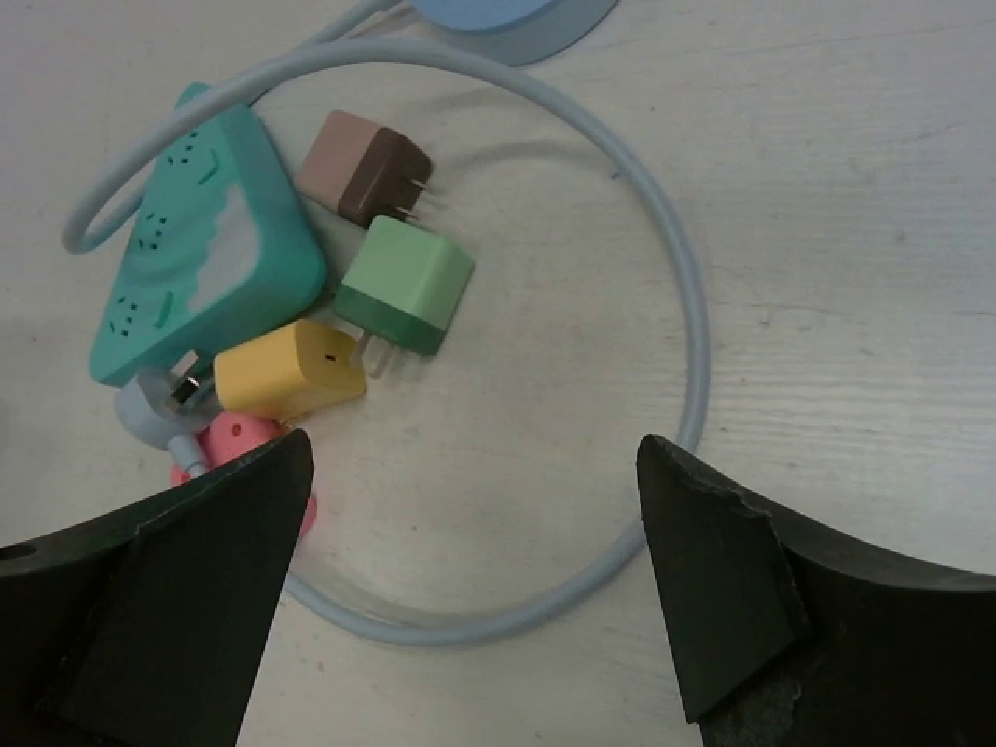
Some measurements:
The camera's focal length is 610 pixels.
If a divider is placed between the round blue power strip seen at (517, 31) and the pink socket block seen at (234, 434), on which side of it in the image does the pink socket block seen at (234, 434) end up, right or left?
Left
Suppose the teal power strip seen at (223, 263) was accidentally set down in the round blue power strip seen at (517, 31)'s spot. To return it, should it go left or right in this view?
Left
